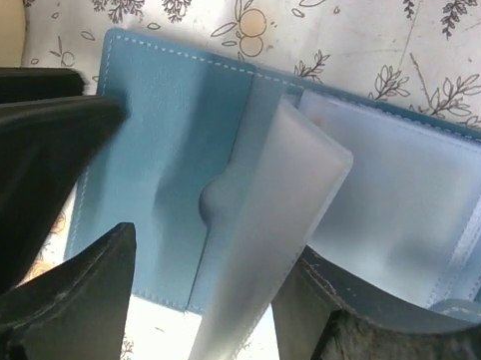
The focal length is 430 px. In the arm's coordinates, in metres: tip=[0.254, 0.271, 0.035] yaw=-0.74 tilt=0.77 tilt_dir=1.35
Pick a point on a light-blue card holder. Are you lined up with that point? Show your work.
Light-blue card holder: at (439, 244)
Where the gripper would land if lowered straight down: (225, 214)
Offset right in the image ≈ 0.075 m
Offset up in the image ≈ -0.002 m
Image right, in the arm's axes = (cos(yaw), sin(yaw)) = (cos(-0.74), sin(-0.74)) = (0.738, -0.674)
Image up, in the arm's axes = (-sin(yaw), cos(yaw)) = (0.674, 0.738)
Move = offset right · image right + offset up · image up = 0.075 · (0.738, -0.674) + (-0.002) · (0.674, 0.738) = (0.054, -0.052) m
New position = tip + move = (0.254, 0.271) + (0.054, -0.052) = (0.308, 0.219) m
Length of the move = √(0.054² + (-0.052)²) = 0.075 m
Lined up (within 0.02 m)? 0.075 ≥ 0.02, so no
